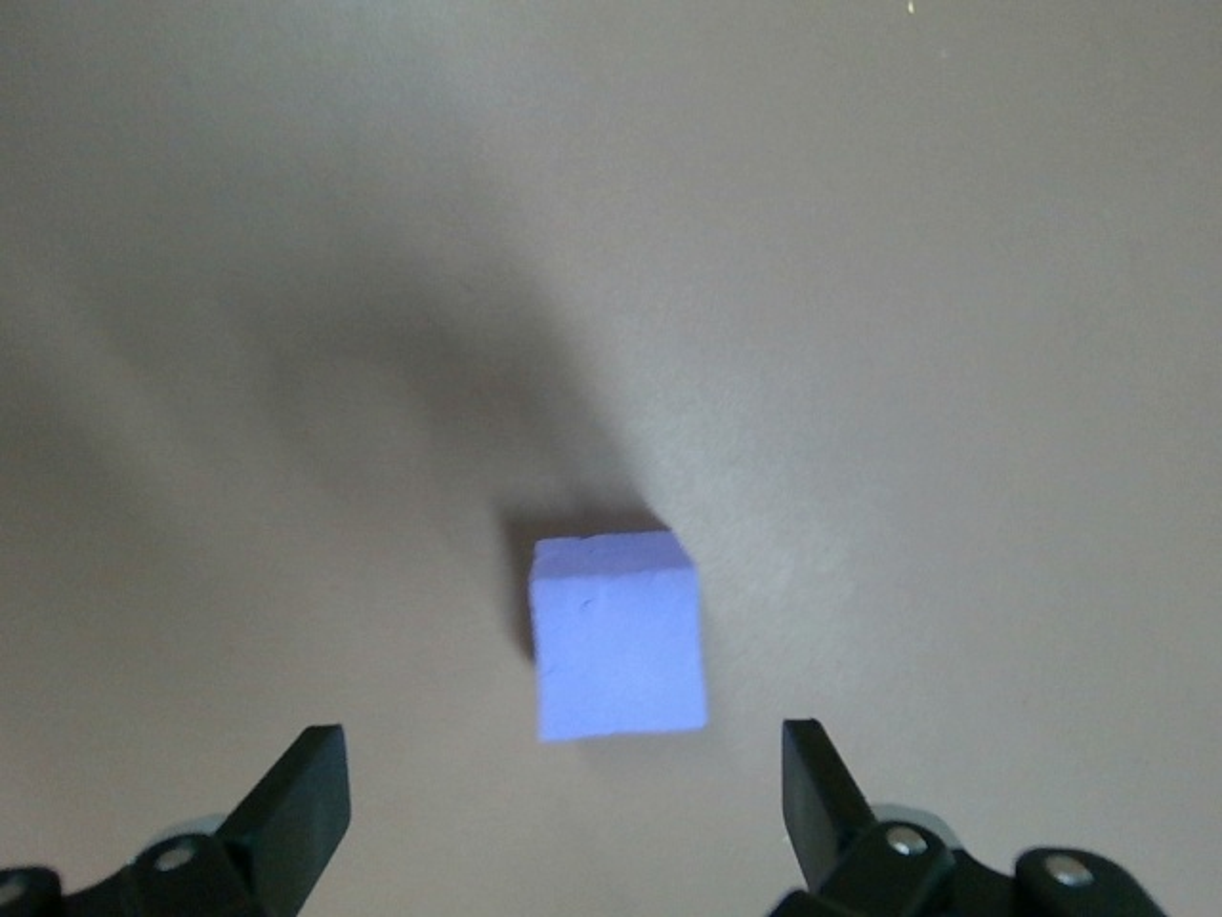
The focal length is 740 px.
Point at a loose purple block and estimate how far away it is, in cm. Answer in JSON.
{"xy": [615, 637], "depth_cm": 25.7}
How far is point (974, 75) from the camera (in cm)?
29.8
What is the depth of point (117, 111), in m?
0.28
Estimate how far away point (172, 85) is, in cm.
28.1
